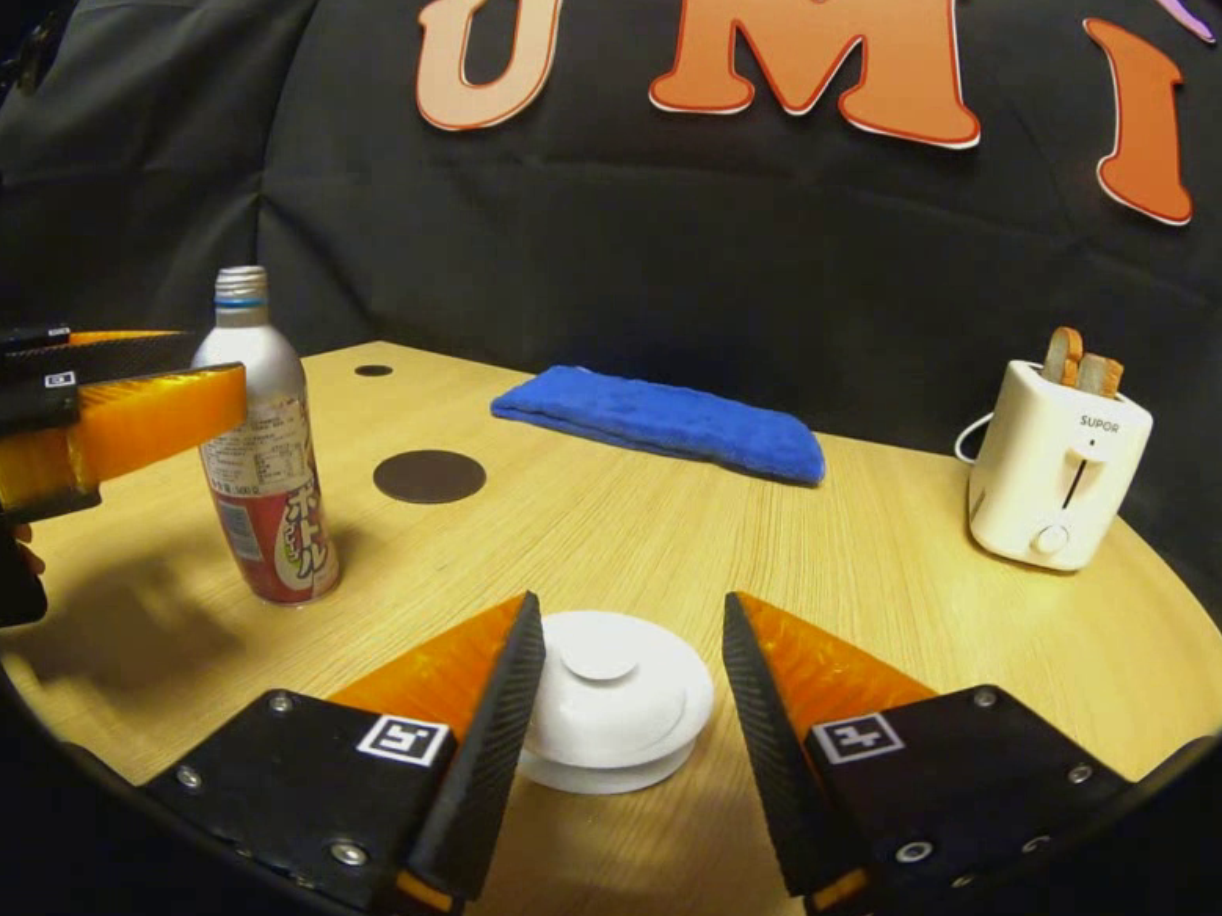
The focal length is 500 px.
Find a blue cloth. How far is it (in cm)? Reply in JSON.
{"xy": [632, 414], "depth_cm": 55.6}
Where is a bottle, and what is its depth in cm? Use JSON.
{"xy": [264, 454], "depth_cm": 19.6}
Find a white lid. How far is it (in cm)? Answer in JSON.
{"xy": [626, 684], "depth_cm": 13.1}
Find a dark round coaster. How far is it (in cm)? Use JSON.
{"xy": [424, 477], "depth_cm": 41.1}
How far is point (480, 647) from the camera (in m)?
0.11
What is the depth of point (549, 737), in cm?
11.6
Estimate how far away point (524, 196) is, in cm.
64.5
